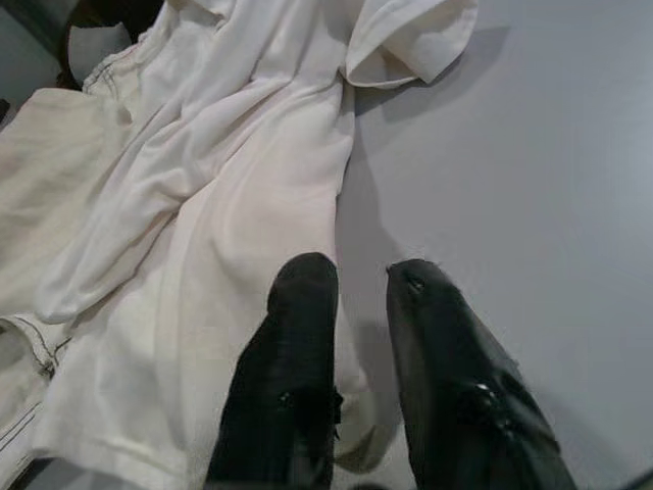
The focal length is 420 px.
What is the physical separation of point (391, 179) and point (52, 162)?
265 millimetres

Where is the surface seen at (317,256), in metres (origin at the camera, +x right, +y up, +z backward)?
(-0.003, -0.002, -0.100)

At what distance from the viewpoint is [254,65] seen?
22.5 cm

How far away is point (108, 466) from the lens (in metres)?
0.16

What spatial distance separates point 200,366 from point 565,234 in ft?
0.45

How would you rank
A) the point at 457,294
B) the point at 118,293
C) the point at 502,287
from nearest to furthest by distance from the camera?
the point at 457,294 < the point at 502,287 < the point at 118,293

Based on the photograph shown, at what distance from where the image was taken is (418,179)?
0.19 meters

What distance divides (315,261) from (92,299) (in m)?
0.14

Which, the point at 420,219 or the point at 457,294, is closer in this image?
the point at 457,294

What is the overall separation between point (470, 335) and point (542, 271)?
0.08 m

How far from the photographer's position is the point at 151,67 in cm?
22.6

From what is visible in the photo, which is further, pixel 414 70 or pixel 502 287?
pixel 414 70

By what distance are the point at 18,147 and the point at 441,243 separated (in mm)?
358

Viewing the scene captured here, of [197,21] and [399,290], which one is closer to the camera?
[399,290]

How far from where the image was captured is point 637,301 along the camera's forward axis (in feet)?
0.39

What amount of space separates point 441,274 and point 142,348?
135 mm

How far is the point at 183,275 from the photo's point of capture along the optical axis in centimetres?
16.5

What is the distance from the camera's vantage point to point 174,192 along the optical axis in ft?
0.64

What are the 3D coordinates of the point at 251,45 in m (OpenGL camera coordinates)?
(-0.043, 0.112, -0.223)

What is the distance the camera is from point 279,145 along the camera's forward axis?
189mm

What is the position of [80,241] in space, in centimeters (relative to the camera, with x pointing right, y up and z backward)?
(-12.2, 0.4, -20.0)

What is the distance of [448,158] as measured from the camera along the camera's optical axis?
0.18 meters

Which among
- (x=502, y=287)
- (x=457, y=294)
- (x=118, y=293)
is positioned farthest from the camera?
(x=118, y=293)
